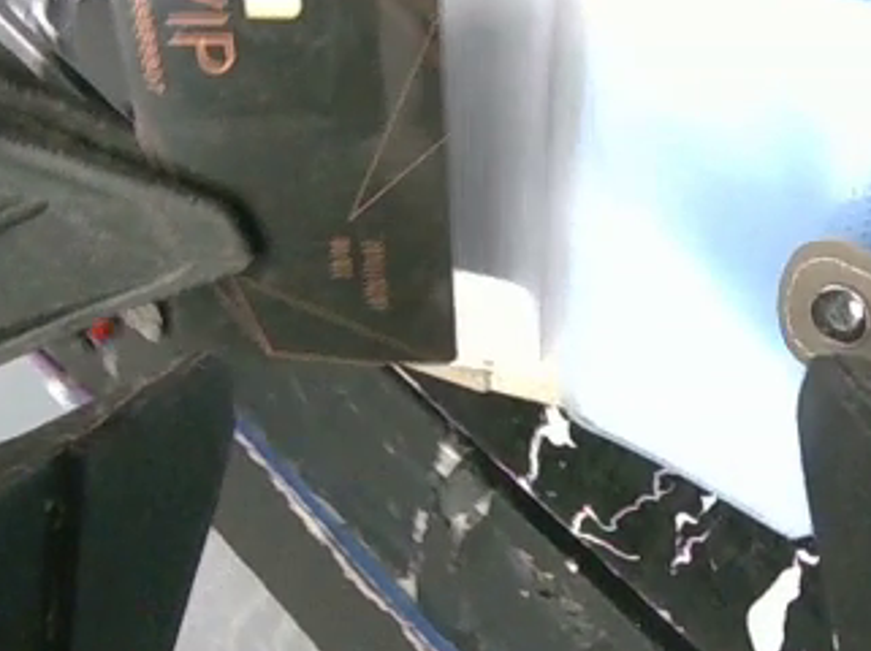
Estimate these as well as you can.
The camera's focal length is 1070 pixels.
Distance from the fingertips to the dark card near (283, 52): 6.9 cm.
